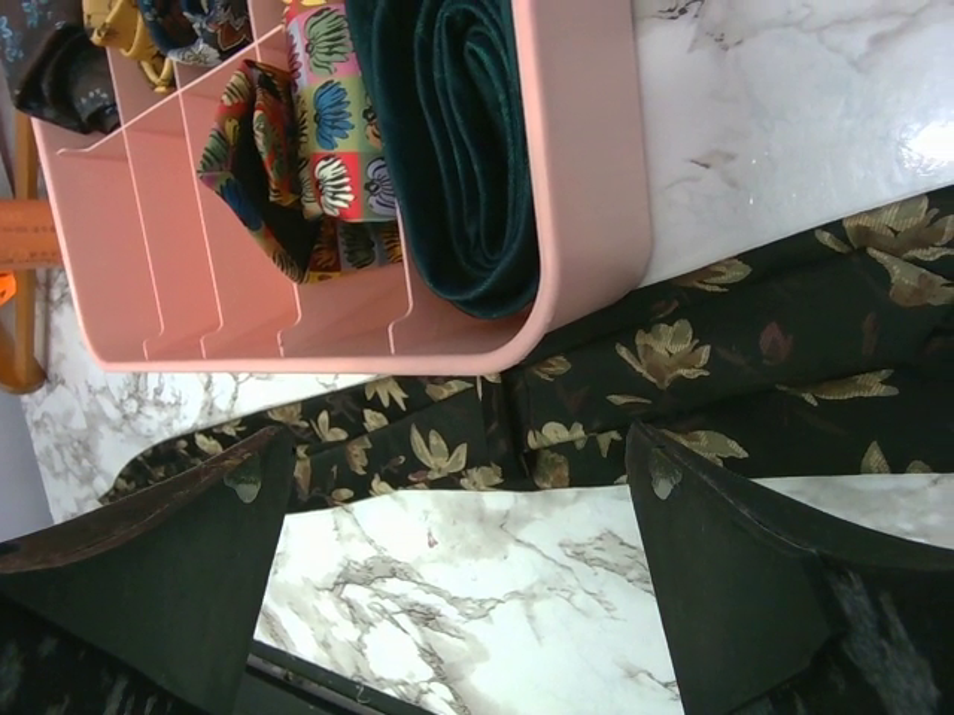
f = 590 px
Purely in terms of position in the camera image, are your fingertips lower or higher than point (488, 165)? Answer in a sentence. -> The fingertips are lower in the camera image.
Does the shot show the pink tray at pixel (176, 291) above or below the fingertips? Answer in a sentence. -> The pink tray at pixel (176, 291) appears above the fingertips in the shot.
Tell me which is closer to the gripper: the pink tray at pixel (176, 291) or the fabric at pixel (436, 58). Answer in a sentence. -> The closer one is the fabric.
